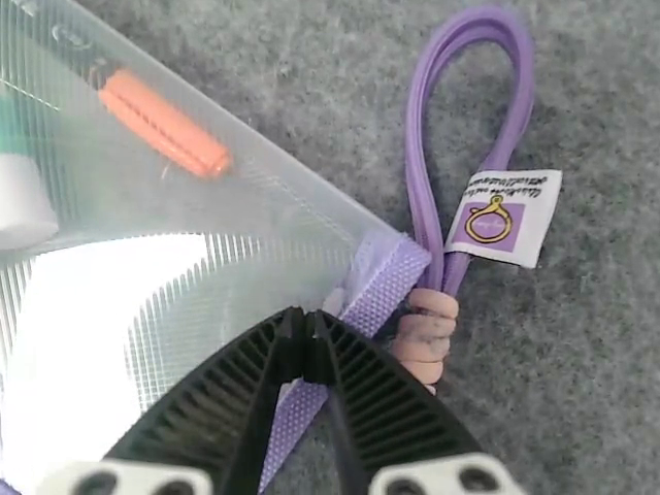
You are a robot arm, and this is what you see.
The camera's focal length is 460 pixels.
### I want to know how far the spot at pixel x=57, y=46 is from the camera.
It's roughly 16.3 cm from the lens.

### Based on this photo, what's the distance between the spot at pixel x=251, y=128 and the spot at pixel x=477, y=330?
The distance is about 10.0 cm.

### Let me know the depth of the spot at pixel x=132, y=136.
16.1 cm or so.

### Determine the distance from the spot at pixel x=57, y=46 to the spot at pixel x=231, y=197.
roughly 8.2 cm

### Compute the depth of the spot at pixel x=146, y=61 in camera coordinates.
That's 15.9 cm.

